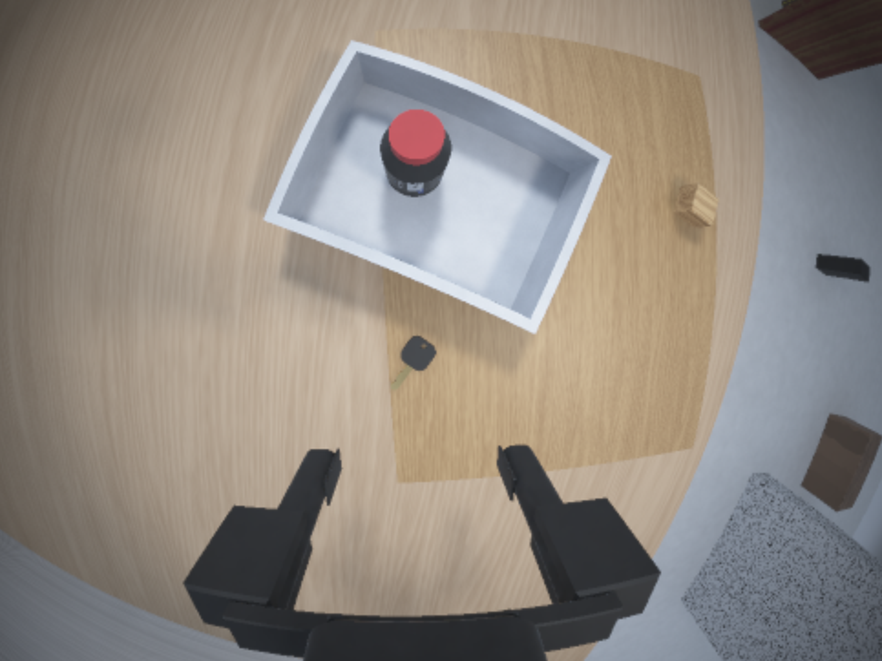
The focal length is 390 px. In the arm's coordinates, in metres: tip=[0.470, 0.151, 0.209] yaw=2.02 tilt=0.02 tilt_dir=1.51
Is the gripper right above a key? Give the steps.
Key: pixel (415, 358)
Where the gripper would land: (414, 361)
Error right in the image ≈ 0.000 m
Error up in the image ≈ 0.002 m
Image right, in the arm's axes = (cos(yaw), sin(yaw)) = (cos(2.02), sin(2.02)) = (-0.434, 0.901)
Image up, in the arm's axes = (-sin(yaw), cos(yaw)) = (-0.901, -0.434)
Move = error right × image right + error up × image up = 0.000 × (-0.434, 0.901) + 0.002 × (-0.901, -0.434) = (-0.002, -0.001) m
Goal = tip + move = (0.470, 0.151) + (-0.002, -0.001) = (0.468, 0.150) m
Distance to move = √((-0.002)² + (-0.001)²) = 0.002 m
Lined up (within 0.02 m)? 0.002 < 0.02, so yes
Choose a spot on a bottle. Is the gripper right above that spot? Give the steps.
Bottle: pixel (415, 148)
Where the gripper would land: (414, 361)
Error right in the image ≈ 0.001 m
Error up in the image ≈ 0.140 m
Image right, in the arm's axes = (cos(yaw), sin(yaw)) = (cos(2.02), sin(2.02)) = (-0.434, 0.901)
Image up, in the arm's axes = (-sin(yaw), cos(yaw)) = (-0.901, -0.434)
Move = error right × image right + error up × image up = 0.001 × (-0.434, 0.901) + 0.140 × (-0.901, -0.434) = (-0.127, -0.060) m
Goal = tip + move = (0.470, 0.151) + (-0.127, -0.060) = (0.343, 0.091) m
Distance to move = √((-0.127)² + (-0.060)²) = 0.140 m
Lined up (within 0.02 m)? 0.140 ≥ 0.02, so no
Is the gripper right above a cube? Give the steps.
Cube: pixel (696, 205)
Where the gripper would land: (414, 361)
Error right in the image ≈ 0.238 m
Error up in the image ≈ 0.139 m
Image right, in the arm's axes = (cos(yaw), sin(yaw)) = (cos(2.02), sin(2.02)) = (-0.434, 0.901)
Image up, in the arm's axes = (-sin(yaw), cos(yaw)) = (-0.901, -0.434)
Move = error right × image right + error up × image up = 0.238 × (-0.434, 0.901) + 0.139 × (-0.901, -0.434) = (-0.229, 0.154) m
Goal = tip + move = (0.470, 0.151) + (-0.229, 0.154) = (0.241, 0.305) m
Distance to move = √((-0.229)² + 0.154²) = 0.276 m
Lined up (within 0.02 m)? 0.276 ≥ 0.02, so no
